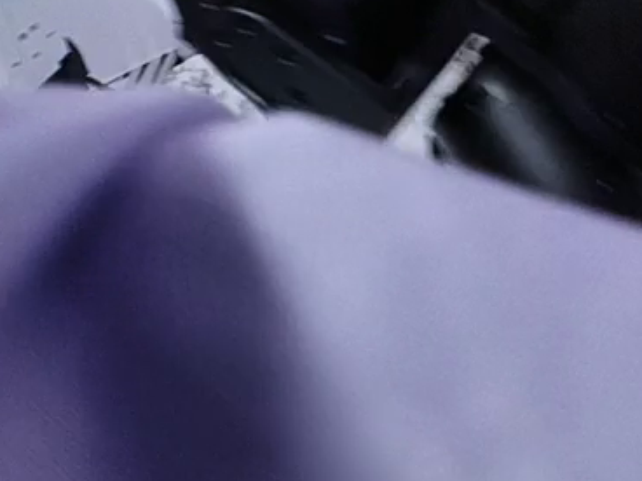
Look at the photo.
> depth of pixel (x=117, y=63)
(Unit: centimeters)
73.0 centimeters
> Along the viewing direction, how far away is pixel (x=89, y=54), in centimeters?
71.9 centimeters
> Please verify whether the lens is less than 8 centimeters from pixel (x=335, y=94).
No
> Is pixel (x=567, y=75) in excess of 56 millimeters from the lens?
Yes
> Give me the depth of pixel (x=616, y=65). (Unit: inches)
3.8 inches
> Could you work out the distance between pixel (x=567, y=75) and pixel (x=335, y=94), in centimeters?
5.6 centimeters
